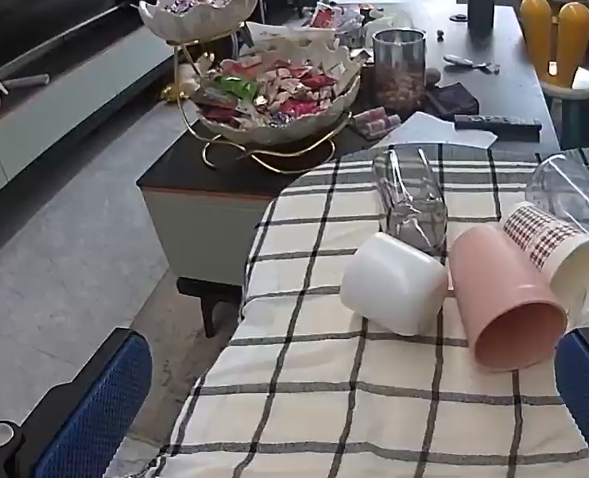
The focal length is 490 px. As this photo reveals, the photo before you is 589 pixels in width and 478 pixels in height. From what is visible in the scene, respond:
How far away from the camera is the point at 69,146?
1.651 meters

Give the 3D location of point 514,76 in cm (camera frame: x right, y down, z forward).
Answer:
(48.8, -36.0, 96.6)

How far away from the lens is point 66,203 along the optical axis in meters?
1.575

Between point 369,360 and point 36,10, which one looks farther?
point 36,10

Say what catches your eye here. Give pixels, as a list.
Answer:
- pink cup (506, 310)

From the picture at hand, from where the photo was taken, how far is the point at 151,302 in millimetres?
1149

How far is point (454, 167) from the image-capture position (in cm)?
54.4

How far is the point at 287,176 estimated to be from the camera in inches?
29.13

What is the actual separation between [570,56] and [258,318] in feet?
4.097

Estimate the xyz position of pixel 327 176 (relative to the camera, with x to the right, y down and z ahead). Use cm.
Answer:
(3.8, -7.3, 56.7)

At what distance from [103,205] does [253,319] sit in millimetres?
1289

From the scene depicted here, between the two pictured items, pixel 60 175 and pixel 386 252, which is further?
pixel 60 175

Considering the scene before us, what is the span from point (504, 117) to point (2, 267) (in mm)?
1443

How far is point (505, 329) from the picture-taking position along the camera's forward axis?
13.28 inches

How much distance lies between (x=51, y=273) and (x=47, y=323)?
20.4 cm

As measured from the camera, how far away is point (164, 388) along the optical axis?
3.107 ft

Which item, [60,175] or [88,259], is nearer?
[88,259]

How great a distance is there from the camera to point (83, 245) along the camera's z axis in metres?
1.381
